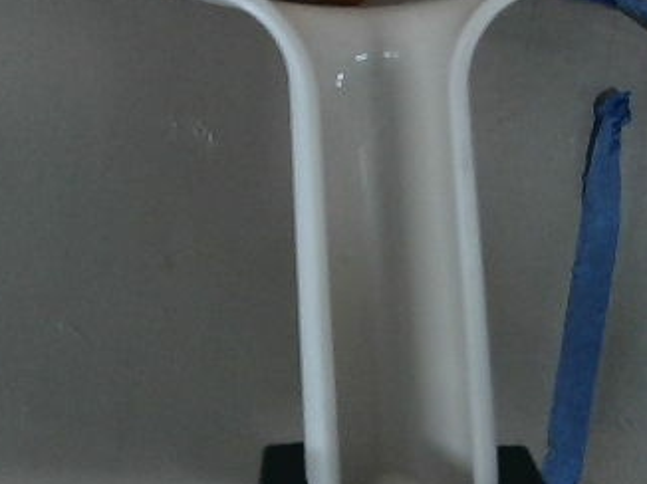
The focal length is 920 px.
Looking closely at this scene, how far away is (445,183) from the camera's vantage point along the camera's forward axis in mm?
146

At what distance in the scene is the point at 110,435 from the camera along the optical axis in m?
0.22

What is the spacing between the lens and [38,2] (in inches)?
8.40

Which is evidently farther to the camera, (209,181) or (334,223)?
(209,181)

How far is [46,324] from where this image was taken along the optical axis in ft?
0.72

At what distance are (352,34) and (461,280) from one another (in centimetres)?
4.5

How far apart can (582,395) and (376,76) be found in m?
0.12

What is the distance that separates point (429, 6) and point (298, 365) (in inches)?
4.09

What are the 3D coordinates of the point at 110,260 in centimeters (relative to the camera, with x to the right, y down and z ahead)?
(-5.1, 0.4, 22.0)

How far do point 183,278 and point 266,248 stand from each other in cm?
2.1

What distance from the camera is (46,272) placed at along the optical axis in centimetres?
21.9

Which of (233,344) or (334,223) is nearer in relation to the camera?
(334,223)

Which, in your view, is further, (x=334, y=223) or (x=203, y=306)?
(x=203, y=306)

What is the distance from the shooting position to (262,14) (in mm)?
149

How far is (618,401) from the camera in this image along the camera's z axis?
0.751 ft

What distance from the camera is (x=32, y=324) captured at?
220mm

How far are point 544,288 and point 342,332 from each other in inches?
3.75

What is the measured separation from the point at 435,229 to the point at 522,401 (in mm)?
97

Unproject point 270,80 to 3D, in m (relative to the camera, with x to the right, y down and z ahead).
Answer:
(-0.013, -0.039, 0.218)

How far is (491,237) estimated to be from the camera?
22.4 centimetres

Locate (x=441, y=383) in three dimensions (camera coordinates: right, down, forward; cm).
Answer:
(1.8, 2.2, 14.2)
